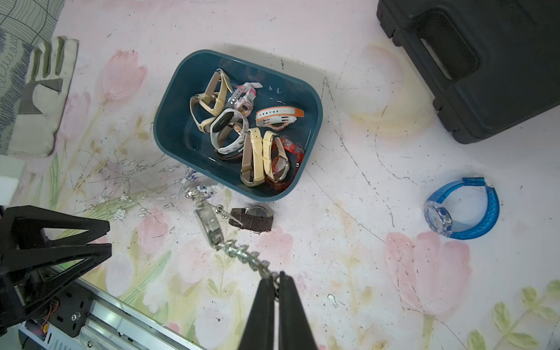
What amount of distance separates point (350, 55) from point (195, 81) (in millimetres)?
261

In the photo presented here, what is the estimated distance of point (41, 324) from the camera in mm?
409

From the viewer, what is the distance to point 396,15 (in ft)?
0.969

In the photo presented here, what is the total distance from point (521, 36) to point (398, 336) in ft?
1.194

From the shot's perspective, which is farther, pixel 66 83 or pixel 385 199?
pixel 66 83

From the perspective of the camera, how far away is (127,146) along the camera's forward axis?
42.3cm

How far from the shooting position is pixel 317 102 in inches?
11.32

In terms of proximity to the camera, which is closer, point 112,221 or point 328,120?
point 328,120

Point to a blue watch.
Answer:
(461, 210)

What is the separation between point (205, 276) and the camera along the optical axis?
0.366 meters

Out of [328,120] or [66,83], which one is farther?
[66,83]

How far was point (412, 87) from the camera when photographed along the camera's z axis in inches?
13.04

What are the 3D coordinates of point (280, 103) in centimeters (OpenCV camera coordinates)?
(0.0, -11.0, 36.3)

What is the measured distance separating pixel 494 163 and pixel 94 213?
25.74 inches

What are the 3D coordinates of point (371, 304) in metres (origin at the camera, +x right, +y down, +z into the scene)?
(0.123, 0.162, 0.315)

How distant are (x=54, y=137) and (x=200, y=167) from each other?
15.62 inches

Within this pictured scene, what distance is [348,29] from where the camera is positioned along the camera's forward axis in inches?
14.14

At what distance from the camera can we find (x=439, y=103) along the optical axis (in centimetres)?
30.0
